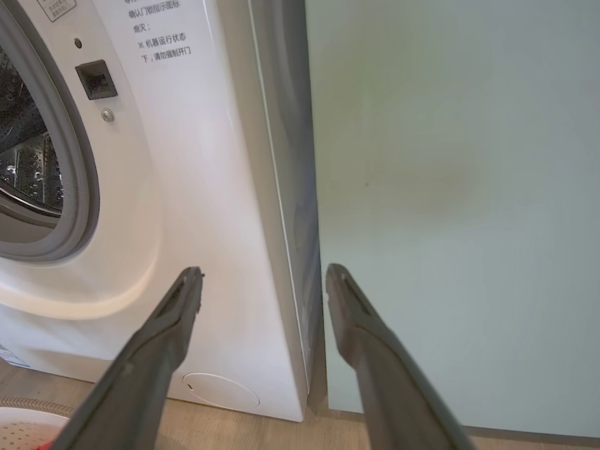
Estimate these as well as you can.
Operator: Can you tell me which is farther away, the spot at pixel (306, 358) or the spot at pixel (510, 204)? Reply in plain English.
Robot: The spot at pixel (306, 358) is farther.
Operator: Could you tell me how far apart the spot at pixel (208, 175) and the spot at pixel (342, 184) really are? Measure in centimeters. Reply in plain English.
Robot: Straight line: 9 cm.
Operator: Please tell me the depth of the spot at pixel (544, 124) as seen from the camera. Measure in centimeters. Reply in plain English.
Robot: I'd say 17 cm.
Operator: Find the depth of the spot at pixel (2, 127). Measure in centimeters. Reply in plain English.
Robot: I'd estimate 43 cm.
Operator: What depth would a depth sensor at the camera report for the spot at pixel (581, 284)? Measure in centimeters. Reply in plain English.
Robot: 23 cm, roughly.
Operator: How far back from the lens is the spot at pixel (208, 175)? Measure in centimeters. Reply in plain English.
Robot: Roughly 20 cm from the viewpoint.
